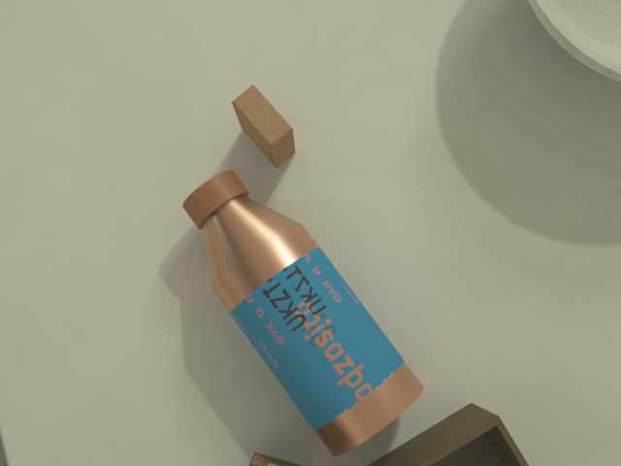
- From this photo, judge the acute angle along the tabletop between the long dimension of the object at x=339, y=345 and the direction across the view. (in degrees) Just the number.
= 53
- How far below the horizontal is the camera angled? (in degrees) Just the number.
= 83
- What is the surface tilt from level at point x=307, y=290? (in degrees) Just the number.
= 19
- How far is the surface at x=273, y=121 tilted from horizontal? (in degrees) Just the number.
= 0
